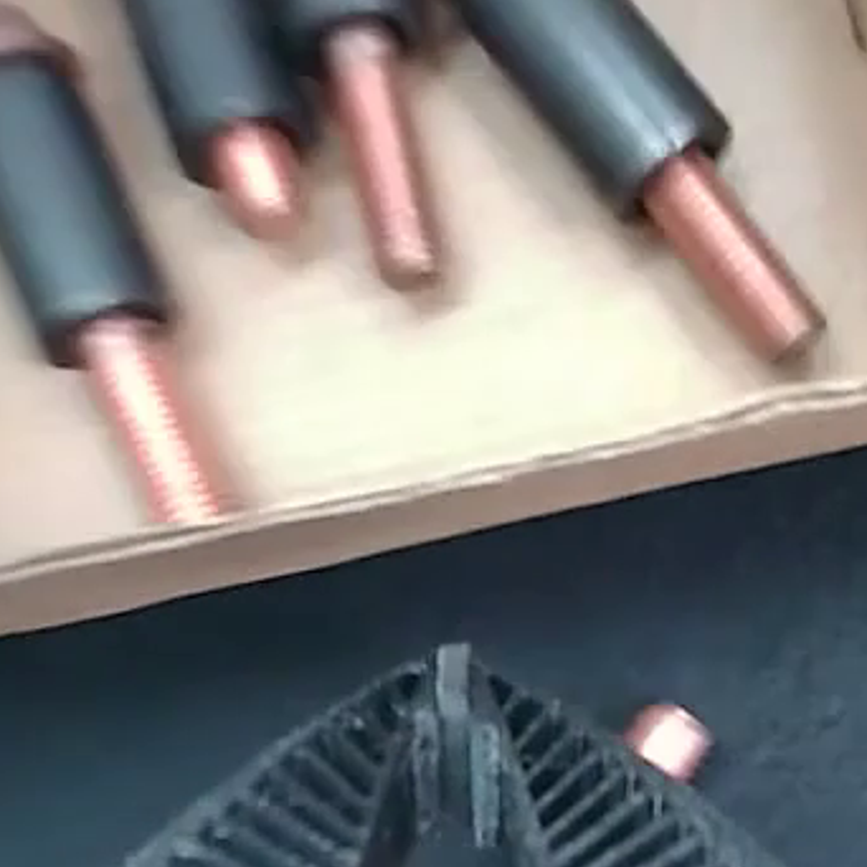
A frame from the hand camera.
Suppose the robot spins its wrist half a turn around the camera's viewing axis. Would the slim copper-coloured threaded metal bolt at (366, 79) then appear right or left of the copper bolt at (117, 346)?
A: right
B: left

B

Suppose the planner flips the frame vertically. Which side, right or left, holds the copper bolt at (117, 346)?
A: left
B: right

A

